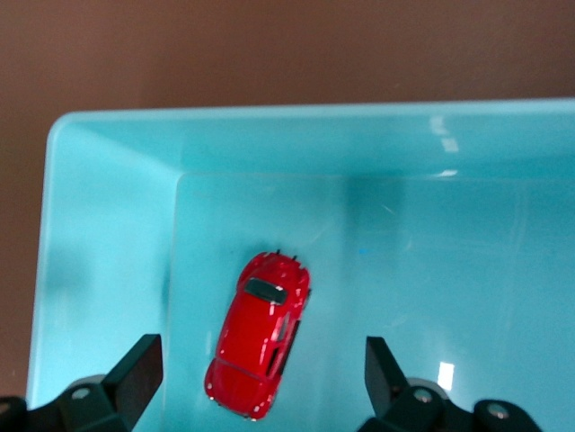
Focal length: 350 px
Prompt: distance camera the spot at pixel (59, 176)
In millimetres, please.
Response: 181

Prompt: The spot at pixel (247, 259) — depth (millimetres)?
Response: 252

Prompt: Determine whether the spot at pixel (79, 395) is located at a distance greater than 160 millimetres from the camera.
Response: no

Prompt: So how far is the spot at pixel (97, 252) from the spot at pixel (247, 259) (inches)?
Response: 3.8

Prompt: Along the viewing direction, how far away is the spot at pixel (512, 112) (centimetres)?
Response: 12.5

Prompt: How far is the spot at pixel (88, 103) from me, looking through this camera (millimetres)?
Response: 308

